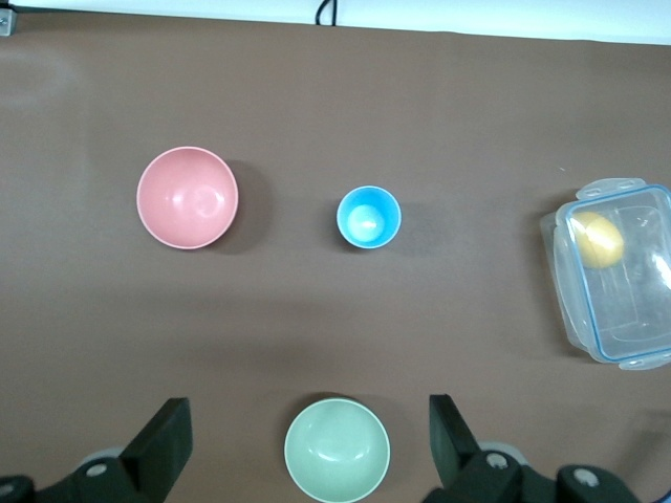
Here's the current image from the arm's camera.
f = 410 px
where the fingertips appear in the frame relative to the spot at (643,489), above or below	Above
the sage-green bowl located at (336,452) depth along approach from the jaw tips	365 mm
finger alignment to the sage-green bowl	Right: 11 mm, down: 258 mm
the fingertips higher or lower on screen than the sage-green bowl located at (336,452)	Higher
